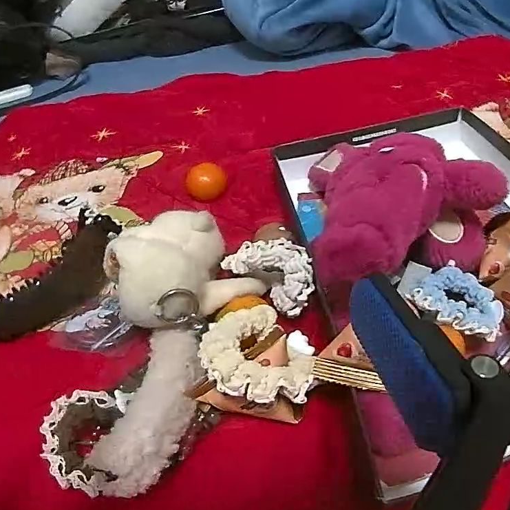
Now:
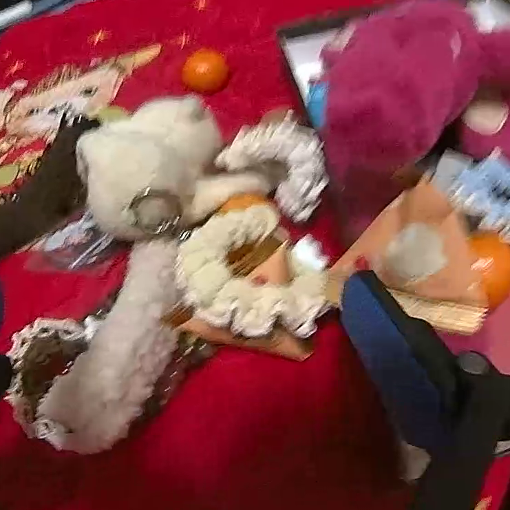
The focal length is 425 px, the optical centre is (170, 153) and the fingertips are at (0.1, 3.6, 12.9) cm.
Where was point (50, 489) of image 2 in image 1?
out of view
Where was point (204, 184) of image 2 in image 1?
[213, 284]
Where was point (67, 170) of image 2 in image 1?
[86, 263]
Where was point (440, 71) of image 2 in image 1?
[411, 198]
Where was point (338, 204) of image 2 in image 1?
[323, 304]
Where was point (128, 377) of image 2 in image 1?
[160, 436]
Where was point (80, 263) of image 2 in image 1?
[102, 345]
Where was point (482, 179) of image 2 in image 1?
[440, 283]
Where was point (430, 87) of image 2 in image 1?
[402, 211]
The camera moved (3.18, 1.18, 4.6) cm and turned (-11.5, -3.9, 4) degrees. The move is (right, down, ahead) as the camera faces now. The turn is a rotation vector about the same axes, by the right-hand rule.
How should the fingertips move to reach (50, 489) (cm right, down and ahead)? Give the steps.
Match in image 1: out of view, so can't triangulate
Depth by eye ≈ 13.9 cm
Right of the camera ≈ -5.4 cm
Down from the camera ≈ 15.0 cm
From the fingertips = (right, down, depth) - fingertips = (-5.4, 15.0, 13.9) - (0.1, 3.6, 12.9) = (-5.5, 11.4, 1.0) cm
Is that point where the fingertips would close? no
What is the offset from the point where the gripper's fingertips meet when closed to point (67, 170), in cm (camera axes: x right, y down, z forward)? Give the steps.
Match in image 1: (86, 263)
Lens distortion: small
With the camera's turn undone = (86, 263) rotated by (11.5, 3.9, -4) degrees = (123, 179)
Shift in x = 123 - 67 = 56 px
Pixels from centre = 123 - 170 = -47 px
Depth = (focal length * move right - pixels from centre * move ahead) / shift = (425 * 3.18 - (-47) * 4.6) / 56 = (1351.5 - (-216.2)) / 56 = 1567.7 / 56 = 28.0 cm
Right of the camera = (x - centre x) * depth / focal length = (67 - 170) * 28.0 / 425 = -6.8 cm
Down from the camera = (y - centre y) * depth / focal length = (170 - 153) * 28.0 / 425 = 1.1 cm
From the fingertips = (right, down, depth) - fingertips = (-6.8, 1.1, 28.0) - (0.1, 3.6, 12.9) = (-6.9, -2.5, 15.1) cm
Is that point where the fingertips would close? no
